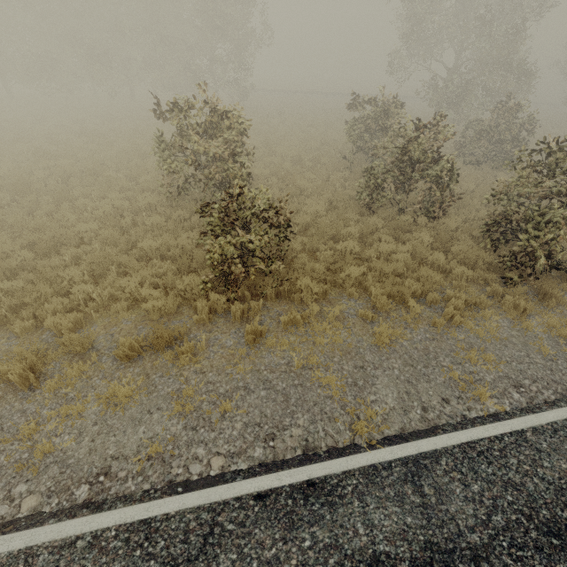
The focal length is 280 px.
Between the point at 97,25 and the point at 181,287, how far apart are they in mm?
29536

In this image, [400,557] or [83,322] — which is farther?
[83,322]

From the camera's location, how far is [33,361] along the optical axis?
492 cm

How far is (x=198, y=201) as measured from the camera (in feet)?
36.2

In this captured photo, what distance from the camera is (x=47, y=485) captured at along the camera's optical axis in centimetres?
379

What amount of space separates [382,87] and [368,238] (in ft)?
29.1

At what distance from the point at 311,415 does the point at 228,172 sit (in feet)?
23.9

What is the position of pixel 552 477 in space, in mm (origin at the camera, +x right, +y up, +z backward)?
(3749, -2712, -3953)

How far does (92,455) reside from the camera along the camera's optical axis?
161 inches

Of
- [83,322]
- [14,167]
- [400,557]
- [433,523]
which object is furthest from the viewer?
[14,167]

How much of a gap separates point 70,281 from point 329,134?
65.9 ft

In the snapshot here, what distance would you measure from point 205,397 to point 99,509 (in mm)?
1810

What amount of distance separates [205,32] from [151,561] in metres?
30.2

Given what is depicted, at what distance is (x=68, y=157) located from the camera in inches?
540

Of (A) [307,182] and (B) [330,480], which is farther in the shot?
(A) [307,182]

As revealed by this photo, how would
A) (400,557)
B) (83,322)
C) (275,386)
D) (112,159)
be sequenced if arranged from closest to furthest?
(400,557)
(275,386)
(83,322)
(112,159)

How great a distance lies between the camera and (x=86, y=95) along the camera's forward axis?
28766mm

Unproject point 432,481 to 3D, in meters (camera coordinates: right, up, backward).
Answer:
(2.04, -2.70, -3.87)

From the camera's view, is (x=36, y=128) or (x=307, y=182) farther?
(x=36, y=128)

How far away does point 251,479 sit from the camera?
3.82 metres

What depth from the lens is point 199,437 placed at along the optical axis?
4352mm

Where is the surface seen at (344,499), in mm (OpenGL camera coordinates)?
(786, -2794, -3672)

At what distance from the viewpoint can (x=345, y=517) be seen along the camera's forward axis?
3.51 m
